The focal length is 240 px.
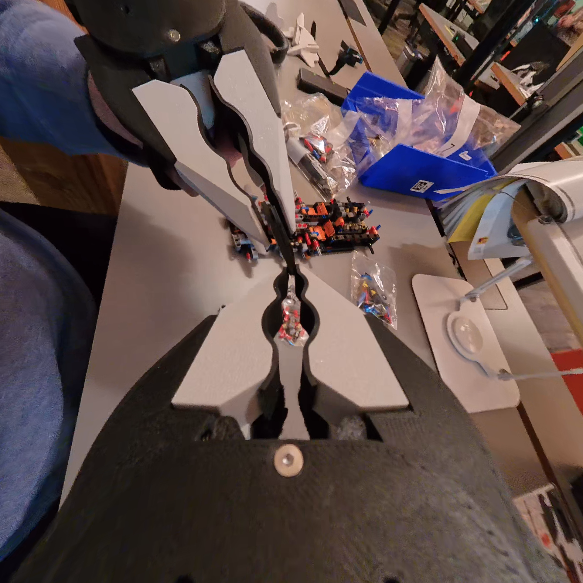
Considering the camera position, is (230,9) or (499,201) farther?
(499,201)

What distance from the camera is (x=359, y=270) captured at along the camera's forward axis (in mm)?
389

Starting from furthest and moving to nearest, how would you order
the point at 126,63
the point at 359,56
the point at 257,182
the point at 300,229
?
the point at 359,56, the point at 300,229, the point at 257,182, the point at 126,63

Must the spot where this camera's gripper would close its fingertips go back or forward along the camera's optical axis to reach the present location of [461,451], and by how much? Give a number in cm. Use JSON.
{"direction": "back", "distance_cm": 9.8}

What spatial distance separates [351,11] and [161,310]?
1442mm

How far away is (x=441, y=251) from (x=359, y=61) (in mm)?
675

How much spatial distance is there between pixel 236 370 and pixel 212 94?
15.3 cm

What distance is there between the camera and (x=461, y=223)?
17.19 inches

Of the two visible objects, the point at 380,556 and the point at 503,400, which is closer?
the point at 380,556

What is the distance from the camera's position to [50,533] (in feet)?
0.143

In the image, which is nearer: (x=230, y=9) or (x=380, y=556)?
(x=380, y=556)

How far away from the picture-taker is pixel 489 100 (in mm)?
1724

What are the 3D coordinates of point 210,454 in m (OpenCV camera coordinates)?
(-0.017, 0.033, 0.050)

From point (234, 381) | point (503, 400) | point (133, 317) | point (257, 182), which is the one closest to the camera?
point (234, 381)

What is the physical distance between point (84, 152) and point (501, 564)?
0.324 meters

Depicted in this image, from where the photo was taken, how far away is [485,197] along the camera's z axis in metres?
0.384

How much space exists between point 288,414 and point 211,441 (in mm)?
239

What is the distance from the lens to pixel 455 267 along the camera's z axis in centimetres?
50.3

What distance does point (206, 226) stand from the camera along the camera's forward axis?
0.329m

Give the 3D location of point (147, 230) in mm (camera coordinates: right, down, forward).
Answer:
(-175, -74, 297)

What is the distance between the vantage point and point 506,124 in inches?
18.09

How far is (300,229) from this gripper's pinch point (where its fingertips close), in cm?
20.6

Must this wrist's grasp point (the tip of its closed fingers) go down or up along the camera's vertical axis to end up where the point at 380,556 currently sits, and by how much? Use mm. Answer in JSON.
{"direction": "down", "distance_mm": 56}

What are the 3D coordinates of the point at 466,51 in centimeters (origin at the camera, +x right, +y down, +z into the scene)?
(125.5, -172.2, 175.7)

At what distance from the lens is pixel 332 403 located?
6.8cm

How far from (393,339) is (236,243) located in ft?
0.869

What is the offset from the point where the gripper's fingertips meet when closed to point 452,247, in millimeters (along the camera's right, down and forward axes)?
(347, -80, 376)
